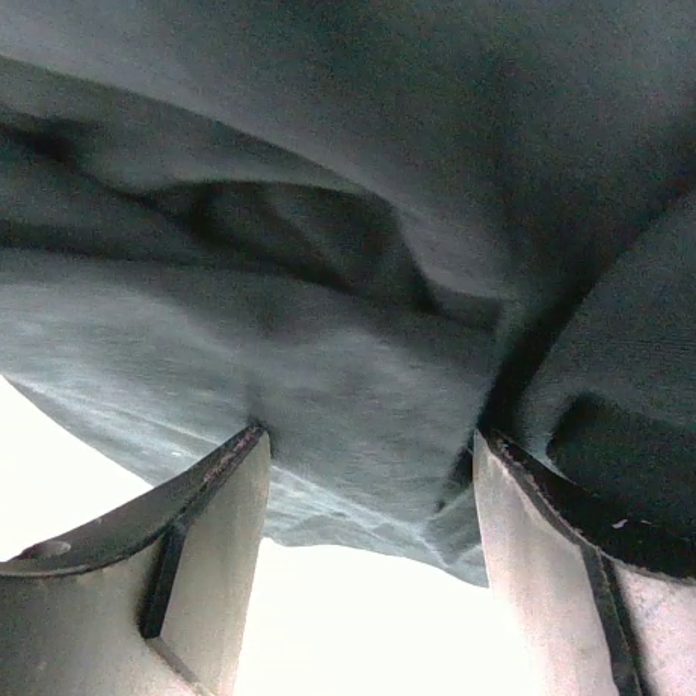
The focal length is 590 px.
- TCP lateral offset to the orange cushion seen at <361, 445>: Not found
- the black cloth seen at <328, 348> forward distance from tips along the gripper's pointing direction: 0.8 centimeters
